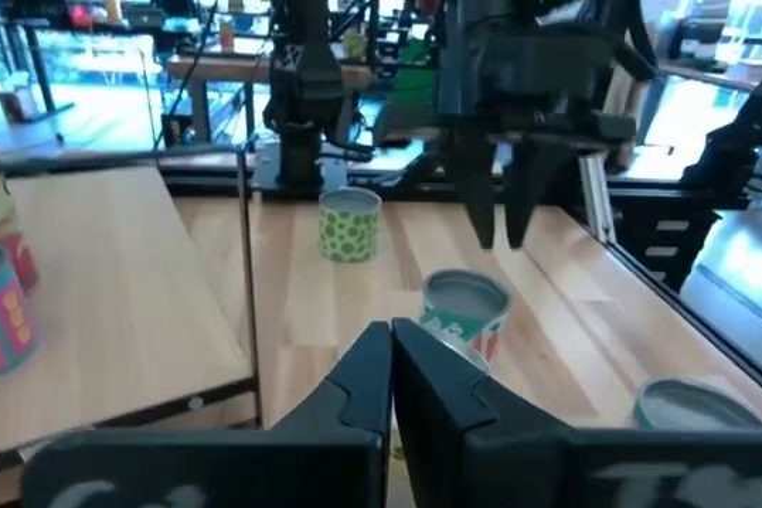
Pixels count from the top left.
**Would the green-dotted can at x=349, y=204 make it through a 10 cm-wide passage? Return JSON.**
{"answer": true}

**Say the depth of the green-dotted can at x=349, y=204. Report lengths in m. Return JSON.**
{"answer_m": 0.473}

